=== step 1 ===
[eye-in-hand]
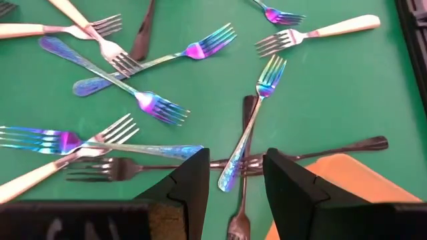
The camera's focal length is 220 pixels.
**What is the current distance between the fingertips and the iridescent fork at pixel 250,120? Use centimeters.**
approximately 16.3 cm

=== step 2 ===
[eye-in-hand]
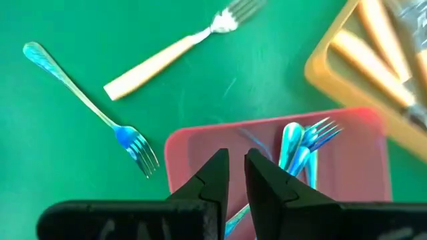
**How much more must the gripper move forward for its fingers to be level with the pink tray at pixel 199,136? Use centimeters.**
approximately 13.1 cm

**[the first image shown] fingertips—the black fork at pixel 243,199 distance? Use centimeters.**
approximately 15.4 cm

